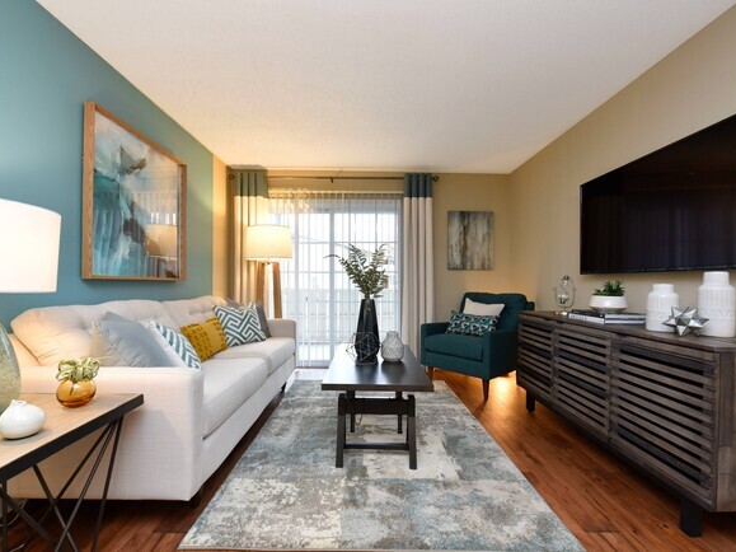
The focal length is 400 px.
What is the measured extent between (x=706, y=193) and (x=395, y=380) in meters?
1.88

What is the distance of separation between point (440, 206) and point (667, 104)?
2.76m

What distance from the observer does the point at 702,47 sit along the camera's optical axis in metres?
2.16

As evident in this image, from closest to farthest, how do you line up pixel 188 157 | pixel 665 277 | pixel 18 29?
1. pixel 18 29
2. pixel 665 277
3. pixel 188 157

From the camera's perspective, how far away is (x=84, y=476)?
5.47ft

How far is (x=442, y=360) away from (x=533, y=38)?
2.70m

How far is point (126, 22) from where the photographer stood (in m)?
2.14

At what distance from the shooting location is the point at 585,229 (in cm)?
320

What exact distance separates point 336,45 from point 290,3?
39 cm

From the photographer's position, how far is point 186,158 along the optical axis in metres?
3.71

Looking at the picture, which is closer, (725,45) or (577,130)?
(725,45)

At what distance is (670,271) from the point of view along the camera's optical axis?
233cm

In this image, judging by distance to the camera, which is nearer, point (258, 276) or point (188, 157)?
point (188, 157)

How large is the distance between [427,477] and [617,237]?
2.09 metres

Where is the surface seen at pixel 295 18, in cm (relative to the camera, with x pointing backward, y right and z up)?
(-209, -38, 136)

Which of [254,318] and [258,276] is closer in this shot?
[254,318]

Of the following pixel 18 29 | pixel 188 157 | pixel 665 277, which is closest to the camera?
pixel 18 29

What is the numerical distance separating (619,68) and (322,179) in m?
3.27

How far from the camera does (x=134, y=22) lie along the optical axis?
2.14 m

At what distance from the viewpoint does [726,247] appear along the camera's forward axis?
192 cm

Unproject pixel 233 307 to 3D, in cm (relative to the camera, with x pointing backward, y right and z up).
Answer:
(-395, -134, -31)

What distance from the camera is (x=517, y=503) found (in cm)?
182

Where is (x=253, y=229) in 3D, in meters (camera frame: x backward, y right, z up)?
(-4.17, -1.20, 0.49)
